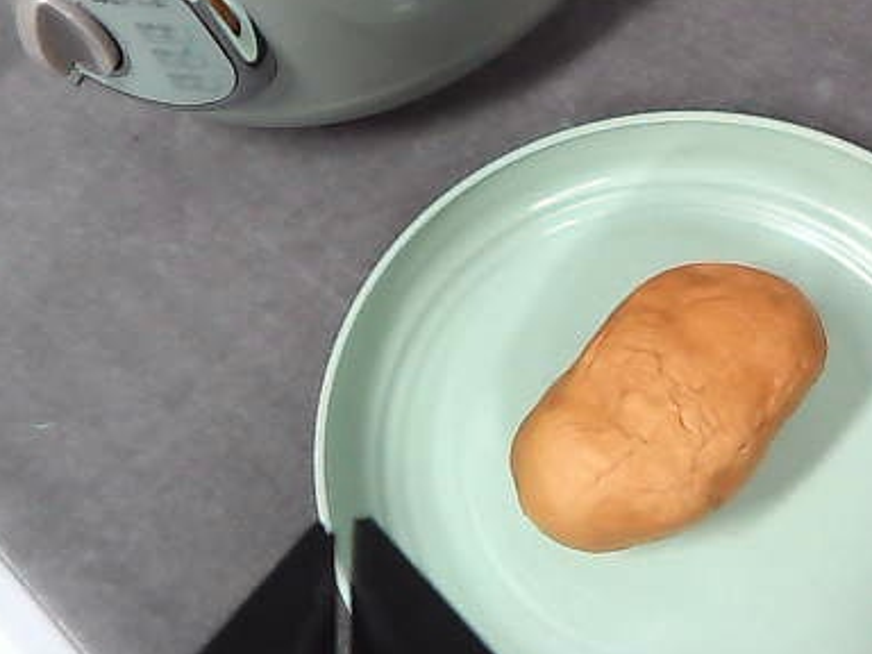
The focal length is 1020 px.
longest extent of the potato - 0.09 m
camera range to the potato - 0.25 m
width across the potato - 0.05 m
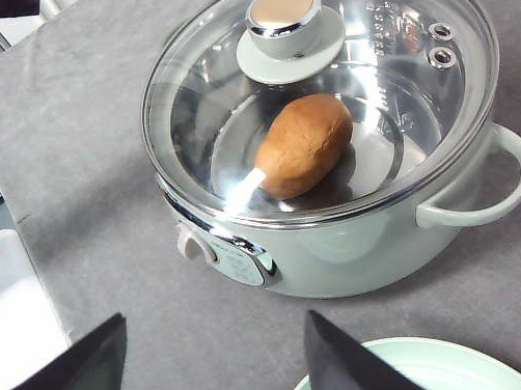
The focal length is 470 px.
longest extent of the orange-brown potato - 0.09 m
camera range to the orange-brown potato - 0.34 m
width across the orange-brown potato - 0.06 m
